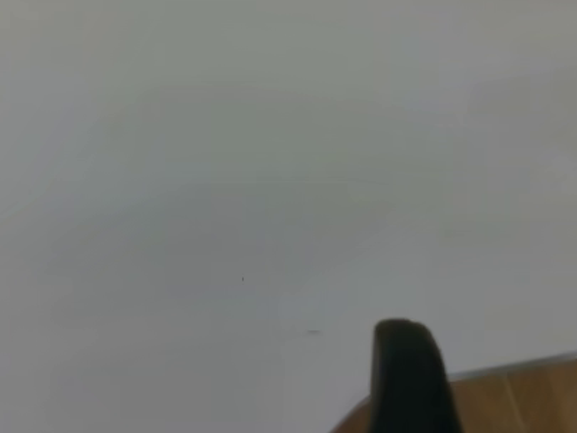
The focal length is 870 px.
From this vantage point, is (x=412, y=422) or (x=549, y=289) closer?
(x=412, y=422)

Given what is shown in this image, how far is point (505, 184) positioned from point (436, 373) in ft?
1.418

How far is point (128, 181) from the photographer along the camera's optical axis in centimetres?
51.8

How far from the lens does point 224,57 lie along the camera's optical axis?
0.553 metres

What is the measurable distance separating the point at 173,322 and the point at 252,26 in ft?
0.665

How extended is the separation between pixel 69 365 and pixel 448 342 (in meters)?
0.207

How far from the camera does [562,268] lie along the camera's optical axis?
19.81 inches

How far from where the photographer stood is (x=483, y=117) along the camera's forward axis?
0.540 meters

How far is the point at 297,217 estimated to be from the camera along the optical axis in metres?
0.512

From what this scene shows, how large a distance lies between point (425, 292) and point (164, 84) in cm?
20.5

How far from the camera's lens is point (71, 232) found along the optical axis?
0.505 metres

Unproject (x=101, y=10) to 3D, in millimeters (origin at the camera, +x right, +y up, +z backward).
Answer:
(-122, 135, -564)

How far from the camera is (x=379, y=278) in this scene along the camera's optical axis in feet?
1.634

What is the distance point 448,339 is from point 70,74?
0.281m

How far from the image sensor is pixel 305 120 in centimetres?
53.7

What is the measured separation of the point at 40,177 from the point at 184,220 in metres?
0.091

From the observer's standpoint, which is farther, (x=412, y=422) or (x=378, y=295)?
(x=378, y=295)

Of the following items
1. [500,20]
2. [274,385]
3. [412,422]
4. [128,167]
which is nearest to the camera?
[412,422]

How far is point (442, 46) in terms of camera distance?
56.0 centimetres

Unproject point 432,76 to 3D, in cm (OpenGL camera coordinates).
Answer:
(9.1, 8.9, -55.1)

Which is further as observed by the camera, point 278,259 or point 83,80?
point 83,80

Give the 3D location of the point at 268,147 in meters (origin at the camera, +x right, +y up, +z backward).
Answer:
(-0.012, 0.042, -0.529)

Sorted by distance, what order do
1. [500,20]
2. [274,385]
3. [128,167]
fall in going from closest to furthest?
[274,385] → [128,167] → [500,20]
